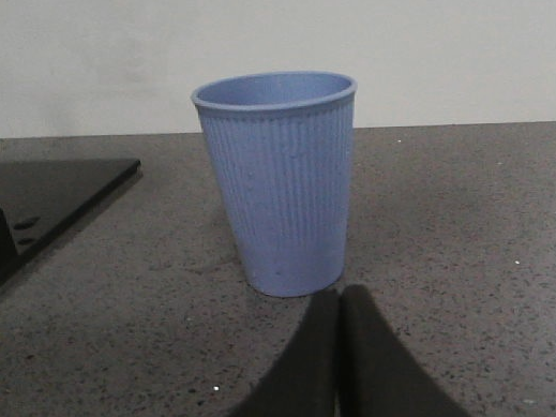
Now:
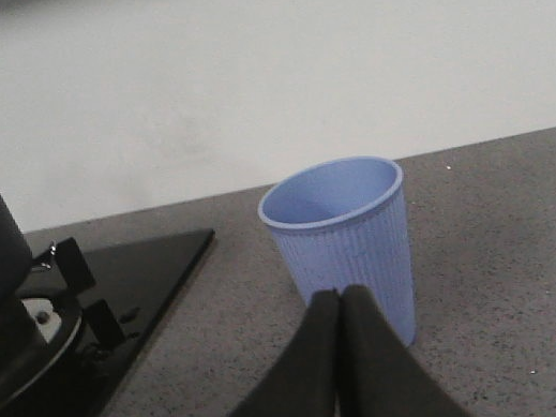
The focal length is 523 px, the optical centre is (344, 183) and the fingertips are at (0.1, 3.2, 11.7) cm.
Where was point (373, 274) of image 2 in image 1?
[308, 186]
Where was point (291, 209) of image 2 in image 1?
[228, 96]
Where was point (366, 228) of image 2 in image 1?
[309, 126]
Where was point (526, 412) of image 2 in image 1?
[450, 350]
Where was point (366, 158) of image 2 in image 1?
[320, 72]
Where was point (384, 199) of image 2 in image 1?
[331, 96]
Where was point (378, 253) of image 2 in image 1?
[318, 161]
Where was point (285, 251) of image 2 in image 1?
[214, 141]
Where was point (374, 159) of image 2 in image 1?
[329, 73]
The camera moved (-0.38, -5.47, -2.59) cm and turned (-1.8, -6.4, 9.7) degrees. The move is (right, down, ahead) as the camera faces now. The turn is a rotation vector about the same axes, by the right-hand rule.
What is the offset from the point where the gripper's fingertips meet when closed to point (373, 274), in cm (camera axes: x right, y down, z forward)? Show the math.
In image 1: (308, 186)
Lens distortion: small
Corrected for the turn = (308, 186) rotated by (1.8, 6.4, -9.7) degrees = (366, 171)
Parallax in y = 171 - 274 = -103 px
Pixels from centre = 171 - 183 = -12 px
Depth = (focal length × move down - pixels from centre × move ahead) / parallax = (523 × (-5.47) - (-12) × (-2.59)) / (-103) = (-2860.81 - 31.08) / (-103) = -2891.89 / (-103) = 28.1 cm
Right of the camera = (x - centre x) × depth / focal length = (373 - 344) × 28.1 / 523 = 1.6 cm
Down from the camera = (y - centre y) × depth / focal length = (274 - 183) × 28.1 / 523 = 4.9 cm
Offset = (right, down, depth) - fingertips = (1.6, 4.9, 28.1) - (0.1, 3.2, 11.7) = (1.5, 1.7, 16.4) cm
Would the fingertips close on that exact spot? no
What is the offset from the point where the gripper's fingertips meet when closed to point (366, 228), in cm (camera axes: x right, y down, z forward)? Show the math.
In image 1: (309, 126)
Lens distortion: small
Corrected for the turn = (309, 126) rotated by (1.8, 6.4, -9.7) degrees = (357, 111)
Parallax in y = 111 - 228 = -117 px
Pixels from centre = 111 - 183 = -72 px
Depth = (focal length × move down - pixels from centre × move ahead) / parallax = (523 × (-5.47) - (-72) × (-2.59)) / (-117) = (-2860.81 - 186.48) / (-117) = -3047.29 / (-117) = 26.0 cm
Right of the camera = (x - centre x) × depth / focal length = (366 - 344) × 26.0 / 523 = 1.1 cm
Down from the camera = (y - centre y) × depth / focal length = (228 - 183) × 26.0 / 523 = 2.2 cm
Offset = (right, down, depth) - fingertips = (1.1, 2.2, 26.0) - (0.1, 3.2, 11.7) = (1.0, -1.0, 14.3) cm
Would the fingertips close on that exact spot? no
